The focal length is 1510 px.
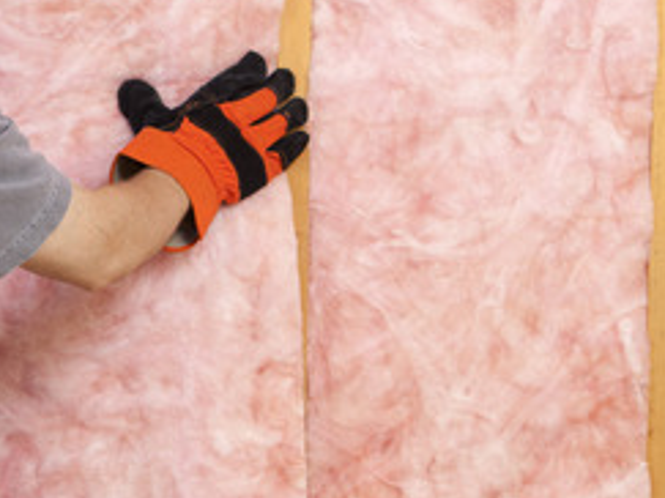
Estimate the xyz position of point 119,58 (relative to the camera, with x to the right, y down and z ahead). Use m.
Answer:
(-0.33, -0.29, 2.33)

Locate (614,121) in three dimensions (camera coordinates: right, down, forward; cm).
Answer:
(46, -21, 252)

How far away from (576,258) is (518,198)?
5.4 inches

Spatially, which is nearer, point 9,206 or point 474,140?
point 9,206

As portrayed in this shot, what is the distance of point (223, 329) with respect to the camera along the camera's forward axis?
232cm

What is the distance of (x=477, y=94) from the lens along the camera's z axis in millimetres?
2493

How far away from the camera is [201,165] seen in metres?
2.15

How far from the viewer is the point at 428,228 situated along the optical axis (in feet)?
8.16

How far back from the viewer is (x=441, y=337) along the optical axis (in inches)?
98.6

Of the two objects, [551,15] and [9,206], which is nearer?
[9,206]

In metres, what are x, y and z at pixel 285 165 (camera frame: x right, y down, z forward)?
(-0.07, -0.13, 2.35)

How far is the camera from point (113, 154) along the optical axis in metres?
2.31

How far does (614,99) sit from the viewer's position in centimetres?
252

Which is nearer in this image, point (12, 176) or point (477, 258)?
point (12, 176)

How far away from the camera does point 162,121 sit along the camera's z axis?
225 centimetres

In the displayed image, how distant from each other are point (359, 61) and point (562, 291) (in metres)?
0.50

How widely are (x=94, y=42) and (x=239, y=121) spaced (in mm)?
278

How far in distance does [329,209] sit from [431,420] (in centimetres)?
39

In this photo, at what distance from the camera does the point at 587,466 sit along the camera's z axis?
8.32 ft

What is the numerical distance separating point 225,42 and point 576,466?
2.98 ft

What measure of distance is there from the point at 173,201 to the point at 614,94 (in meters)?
0.83
